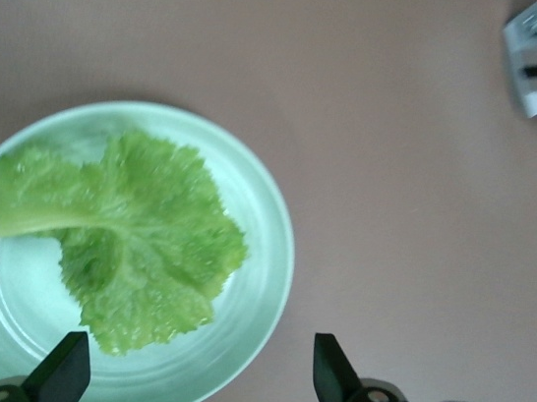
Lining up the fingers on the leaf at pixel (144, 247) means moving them 1.4 inches left and 1.4 inches up.
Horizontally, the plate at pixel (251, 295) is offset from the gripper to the right.
